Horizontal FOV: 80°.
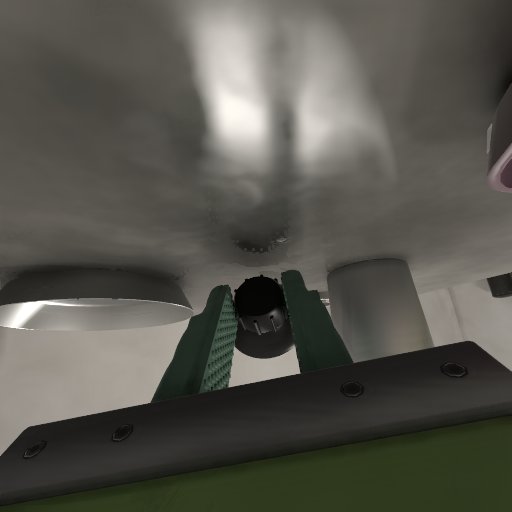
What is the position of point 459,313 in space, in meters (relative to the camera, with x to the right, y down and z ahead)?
(2.822, 0.797, 4.223)

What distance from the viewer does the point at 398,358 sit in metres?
0.069

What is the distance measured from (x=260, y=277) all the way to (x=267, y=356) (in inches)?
1.84

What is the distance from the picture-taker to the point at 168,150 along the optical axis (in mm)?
92

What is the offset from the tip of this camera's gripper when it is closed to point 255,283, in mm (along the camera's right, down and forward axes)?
(-2, -8, -2)

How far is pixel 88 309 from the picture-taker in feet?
0.896

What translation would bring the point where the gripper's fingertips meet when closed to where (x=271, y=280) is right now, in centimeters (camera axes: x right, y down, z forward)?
(0.7, -1.0, -0.3)

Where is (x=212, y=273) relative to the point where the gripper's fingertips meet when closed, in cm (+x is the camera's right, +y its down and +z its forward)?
(-3.3, -1.2, 3.4)

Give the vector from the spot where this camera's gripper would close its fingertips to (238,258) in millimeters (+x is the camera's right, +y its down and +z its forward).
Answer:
(-13, -23, 8)

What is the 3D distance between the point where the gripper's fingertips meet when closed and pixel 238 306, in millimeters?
16

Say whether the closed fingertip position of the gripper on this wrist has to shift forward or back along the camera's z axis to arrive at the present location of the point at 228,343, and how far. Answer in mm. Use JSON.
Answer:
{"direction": "back", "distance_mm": 38}

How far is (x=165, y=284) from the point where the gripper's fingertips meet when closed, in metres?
0.067

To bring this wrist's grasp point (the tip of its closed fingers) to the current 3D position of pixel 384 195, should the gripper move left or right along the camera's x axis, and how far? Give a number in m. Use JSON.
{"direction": "right", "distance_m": 0.053}

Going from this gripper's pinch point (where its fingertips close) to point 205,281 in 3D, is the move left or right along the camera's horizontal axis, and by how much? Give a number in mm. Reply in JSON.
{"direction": "left", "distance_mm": 41}

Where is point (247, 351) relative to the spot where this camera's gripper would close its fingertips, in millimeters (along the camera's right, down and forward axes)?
(-7, 33, -1)

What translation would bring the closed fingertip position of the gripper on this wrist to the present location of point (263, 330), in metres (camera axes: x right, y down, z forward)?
(0.003, 0.019, -0.007)

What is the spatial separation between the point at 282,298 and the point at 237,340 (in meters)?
0.041

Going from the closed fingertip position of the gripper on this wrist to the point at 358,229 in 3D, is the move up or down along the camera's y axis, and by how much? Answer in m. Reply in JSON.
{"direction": "up", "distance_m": 0.039}

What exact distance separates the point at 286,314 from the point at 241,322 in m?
0.027

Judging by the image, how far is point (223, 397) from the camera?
0.230 feet
